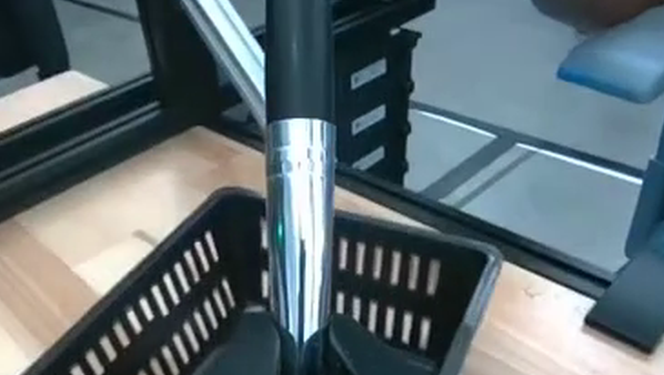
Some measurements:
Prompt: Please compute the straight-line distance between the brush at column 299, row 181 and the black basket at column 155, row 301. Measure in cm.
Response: 13.1 cm

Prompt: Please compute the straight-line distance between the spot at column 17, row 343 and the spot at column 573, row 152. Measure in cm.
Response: 193.6 cm

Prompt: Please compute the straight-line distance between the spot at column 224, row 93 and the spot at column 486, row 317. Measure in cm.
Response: 24.3 cm

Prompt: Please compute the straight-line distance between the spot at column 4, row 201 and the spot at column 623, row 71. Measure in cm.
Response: 56.2 cm

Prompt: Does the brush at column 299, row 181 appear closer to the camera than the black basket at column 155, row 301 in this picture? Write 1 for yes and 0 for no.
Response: 1

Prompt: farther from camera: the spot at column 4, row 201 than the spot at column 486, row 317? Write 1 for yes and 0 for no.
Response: 1

